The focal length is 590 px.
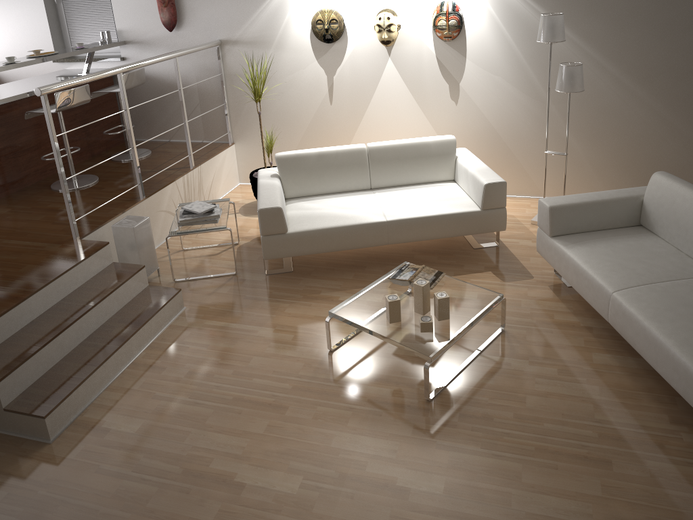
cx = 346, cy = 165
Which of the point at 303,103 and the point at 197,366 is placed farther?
the point at 303,103

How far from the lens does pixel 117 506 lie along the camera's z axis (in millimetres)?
2495

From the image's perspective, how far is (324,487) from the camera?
252 cm

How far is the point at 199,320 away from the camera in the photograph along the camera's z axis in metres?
3.81

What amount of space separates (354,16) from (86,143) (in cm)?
292

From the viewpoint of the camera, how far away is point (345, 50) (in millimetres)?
5446

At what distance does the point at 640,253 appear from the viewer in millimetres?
3439

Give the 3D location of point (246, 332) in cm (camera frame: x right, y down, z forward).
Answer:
(-62, 103, 365)

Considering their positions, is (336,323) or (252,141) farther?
(252,141)

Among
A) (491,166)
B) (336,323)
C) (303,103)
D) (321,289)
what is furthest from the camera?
(303,103)

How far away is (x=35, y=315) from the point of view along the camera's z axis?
11.1ft

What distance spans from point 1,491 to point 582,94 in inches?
184

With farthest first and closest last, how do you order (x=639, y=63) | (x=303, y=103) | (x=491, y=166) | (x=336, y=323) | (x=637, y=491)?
(x=303, y=103)
(x=491, y=166)
(x=639, y=63)
(x=336, y=323)
(x=637, y=491)

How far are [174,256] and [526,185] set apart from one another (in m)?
3.10

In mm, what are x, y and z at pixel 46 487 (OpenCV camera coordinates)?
(-1324, 1420, 2614)

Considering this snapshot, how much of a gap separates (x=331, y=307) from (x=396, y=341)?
0.88 m

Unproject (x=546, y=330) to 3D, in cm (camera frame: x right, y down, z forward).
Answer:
(117, 96, 347)

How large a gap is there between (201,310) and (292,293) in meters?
0.61

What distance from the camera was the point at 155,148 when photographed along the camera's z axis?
609cm

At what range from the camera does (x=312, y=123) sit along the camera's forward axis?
5.78 m

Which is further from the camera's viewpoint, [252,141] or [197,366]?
[252,141]

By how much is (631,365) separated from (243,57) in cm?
420

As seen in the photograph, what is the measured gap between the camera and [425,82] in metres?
5.32
